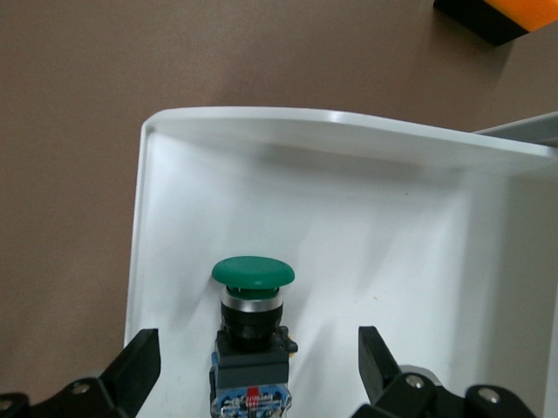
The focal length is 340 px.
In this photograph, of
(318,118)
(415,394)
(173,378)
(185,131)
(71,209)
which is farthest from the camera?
(71,209)

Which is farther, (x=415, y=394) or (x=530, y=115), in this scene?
(x=530, y=115)

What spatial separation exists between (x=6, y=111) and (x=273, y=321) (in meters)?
0.21

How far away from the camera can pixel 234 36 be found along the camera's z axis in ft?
0.81

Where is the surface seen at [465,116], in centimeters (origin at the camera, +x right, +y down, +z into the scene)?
(16.4, -8.4, 29.9)

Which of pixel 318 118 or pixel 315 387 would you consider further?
pixel 315 387

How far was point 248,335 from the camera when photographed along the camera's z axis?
16.1 centimetres

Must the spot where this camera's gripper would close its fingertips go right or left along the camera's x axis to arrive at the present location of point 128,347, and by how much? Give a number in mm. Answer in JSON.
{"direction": "left", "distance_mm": 48}

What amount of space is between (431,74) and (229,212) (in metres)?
0.22

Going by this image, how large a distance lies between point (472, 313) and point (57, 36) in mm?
313

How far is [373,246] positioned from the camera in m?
0.20

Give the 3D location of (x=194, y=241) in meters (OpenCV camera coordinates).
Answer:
(-0.045, 0.016, 0.176)

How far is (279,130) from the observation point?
146mm

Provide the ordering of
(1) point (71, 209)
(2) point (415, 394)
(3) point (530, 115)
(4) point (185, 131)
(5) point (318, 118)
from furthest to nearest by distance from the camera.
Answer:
(3) point (530, 115)
(1) point (71, 209)
(4) point (185, 131)
(5) point (318, 118)
(2) point (415, 394)

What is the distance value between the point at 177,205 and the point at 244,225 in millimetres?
36

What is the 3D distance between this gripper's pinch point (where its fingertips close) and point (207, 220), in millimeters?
62

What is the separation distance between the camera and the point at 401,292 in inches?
7.99

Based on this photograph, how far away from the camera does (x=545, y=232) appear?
0.558ft

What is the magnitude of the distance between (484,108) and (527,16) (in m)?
0.07

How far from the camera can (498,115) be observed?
308 mm

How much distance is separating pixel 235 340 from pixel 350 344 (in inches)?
3.01

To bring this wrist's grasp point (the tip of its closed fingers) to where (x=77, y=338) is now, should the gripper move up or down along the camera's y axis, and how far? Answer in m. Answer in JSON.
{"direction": "down", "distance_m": 0.029}

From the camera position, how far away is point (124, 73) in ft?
0.75

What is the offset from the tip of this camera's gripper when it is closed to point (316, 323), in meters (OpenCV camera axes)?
(0.032, 0.007, 0.034)

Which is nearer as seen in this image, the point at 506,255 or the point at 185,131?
the point at 185,131

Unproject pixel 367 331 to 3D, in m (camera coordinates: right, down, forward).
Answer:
(0.036, 0.051, 0.141)

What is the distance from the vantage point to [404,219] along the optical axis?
0.20 meters
